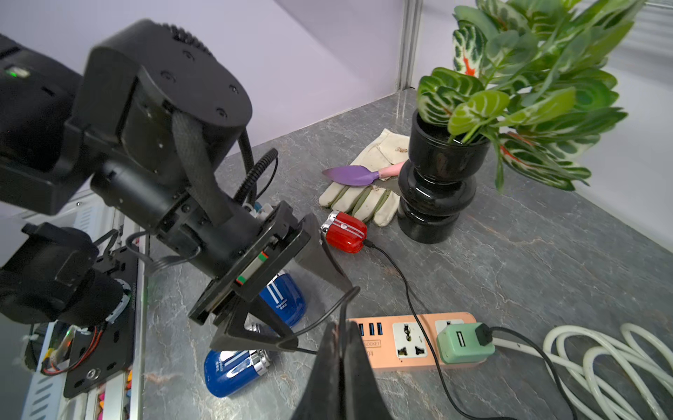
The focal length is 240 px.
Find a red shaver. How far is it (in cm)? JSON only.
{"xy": [346, 232], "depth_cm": 36.3}
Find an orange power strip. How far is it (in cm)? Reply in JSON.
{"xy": [412, 340], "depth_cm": 26.8}
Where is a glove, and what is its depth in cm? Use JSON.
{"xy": [364, 203], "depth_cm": 42.8}
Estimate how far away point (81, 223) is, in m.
0.466
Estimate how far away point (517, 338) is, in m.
0.288
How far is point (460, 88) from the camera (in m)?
0.180
